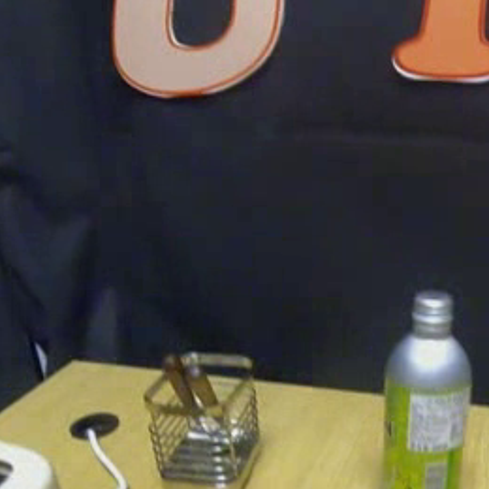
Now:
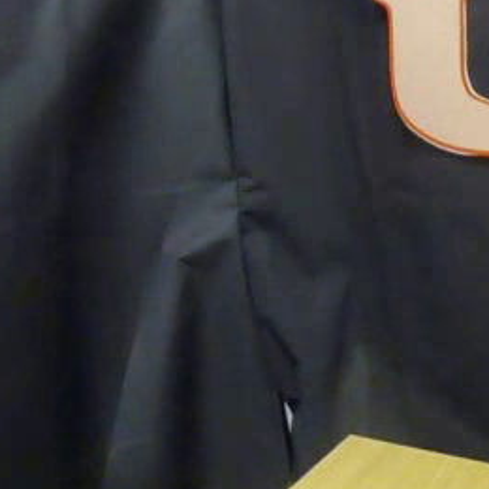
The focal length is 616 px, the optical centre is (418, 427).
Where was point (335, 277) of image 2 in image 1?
[75, 224]
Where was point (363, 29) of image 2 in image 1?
out of view
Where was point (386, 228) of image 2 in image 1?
[111, 172]
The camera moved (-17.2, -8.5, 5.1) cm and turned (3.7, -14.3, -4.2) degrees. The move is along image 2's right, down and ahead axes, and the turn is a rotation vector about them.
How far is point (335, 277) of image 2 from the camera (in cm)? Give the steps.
In image 1: (75, 224)
Lens distortion: too large to triangulate
Depth by eye ≈ 90.1 cm
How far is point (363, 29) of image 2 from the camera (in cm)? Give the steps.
In image 1: out of view, so can't triangulate
Depth by eye ≈ 64.8 cm
